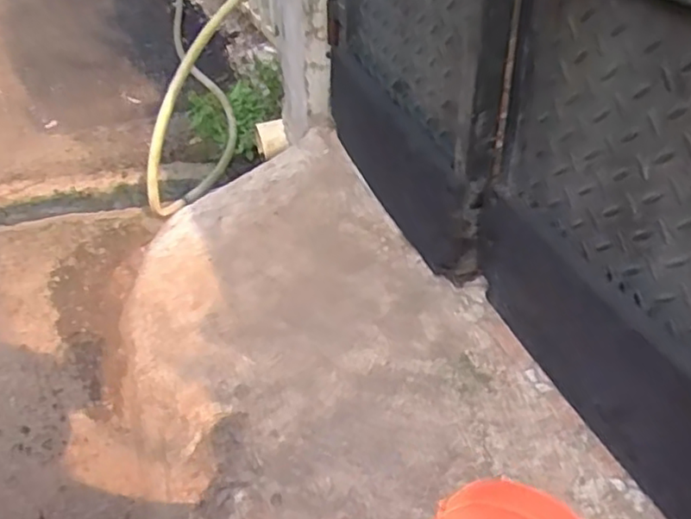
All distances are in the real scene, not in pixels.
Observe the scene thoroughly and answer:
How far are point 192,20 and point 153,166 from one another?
1004 mm

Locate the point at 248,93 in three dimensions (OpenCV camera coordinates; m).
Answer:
(-0.227, -0.389, 1.529)

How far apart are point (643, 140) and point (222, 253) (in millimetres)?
702

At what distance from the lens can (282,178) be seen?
3.820 ft

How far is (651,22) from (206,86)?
126.6cm

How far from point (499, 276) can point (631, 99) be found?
29.7cm

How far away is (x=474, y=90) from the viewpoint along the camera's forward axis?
2.277 ft

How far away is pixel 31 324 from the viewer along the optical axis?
1038 millimetres

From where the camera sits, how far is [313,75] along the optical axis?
1.17 m

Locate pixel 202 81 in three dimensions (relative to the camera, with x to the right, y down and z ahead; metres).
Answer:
(-0.356, -0.442, 1.615)

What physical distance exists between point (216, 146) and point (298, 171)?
1.311 feet

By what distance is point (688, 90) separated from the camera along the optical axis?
1.627 feet

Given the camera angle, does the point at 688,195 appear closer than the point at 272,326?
Yes

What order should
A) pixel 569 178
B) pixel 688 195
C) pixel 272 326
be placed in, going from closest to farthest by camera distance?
pixel 688 195 → pixel 569 178 → pixel 272 326

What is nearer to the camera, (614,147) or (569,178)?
(614,147)

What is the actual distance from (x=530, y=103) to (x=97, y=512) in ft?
2.25

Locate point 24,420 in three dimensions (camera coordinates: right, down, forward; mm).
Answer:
(-439, 220, 892)

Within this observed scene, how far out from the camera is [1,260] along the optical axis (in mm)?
1147

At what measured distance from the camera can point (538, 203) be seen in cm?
72.4

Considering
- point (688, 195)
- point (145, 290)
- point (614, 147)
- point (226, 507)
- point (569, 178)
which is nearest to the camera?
point (688, 195)

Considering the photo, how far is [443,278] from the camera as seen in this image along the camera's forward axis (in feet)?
2.83

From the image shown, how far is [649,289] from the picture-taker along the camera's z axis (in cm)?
60.1

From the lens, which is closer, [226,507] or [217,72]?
[226,507]
